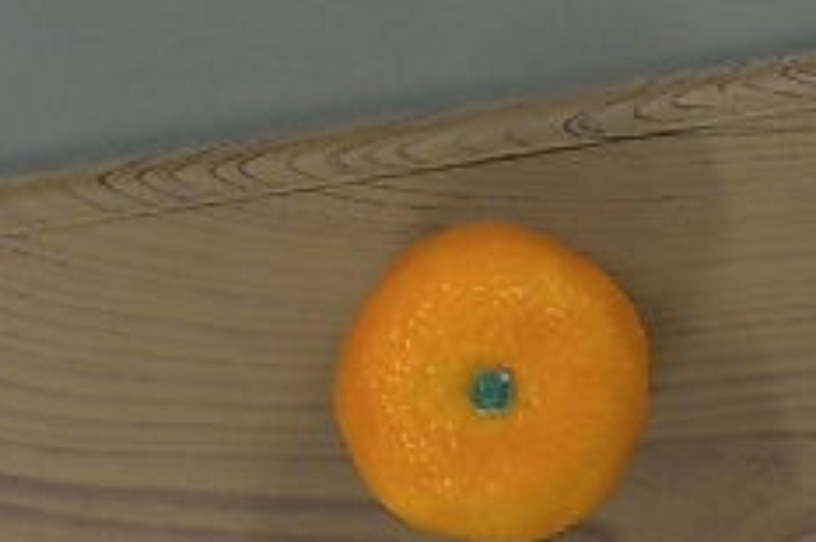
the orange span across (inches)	2.6
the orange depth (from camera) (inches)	13.7
